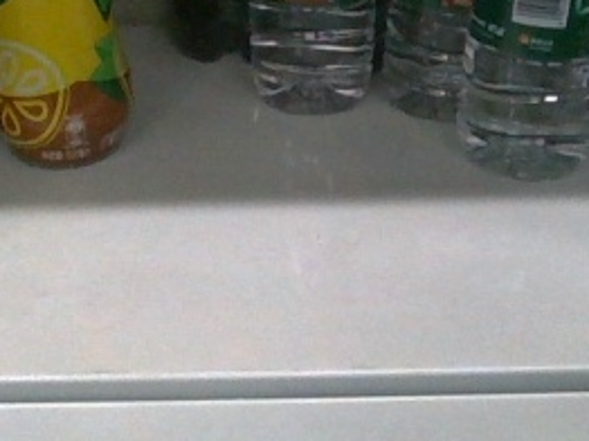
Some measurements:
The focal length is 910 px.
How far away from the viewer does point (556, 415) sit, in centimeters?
It's about 31.3 cm away.
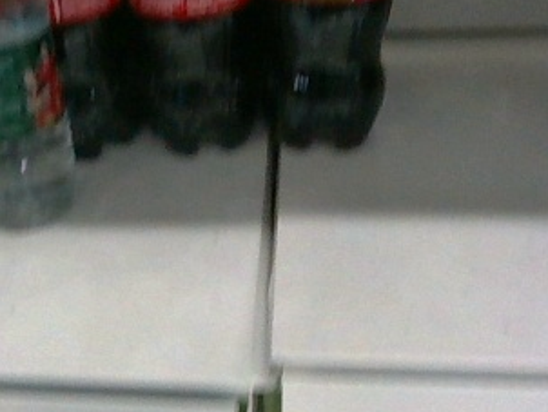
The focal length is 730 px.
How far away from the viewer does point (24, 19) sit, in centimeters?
It's about 33.1 cm away.
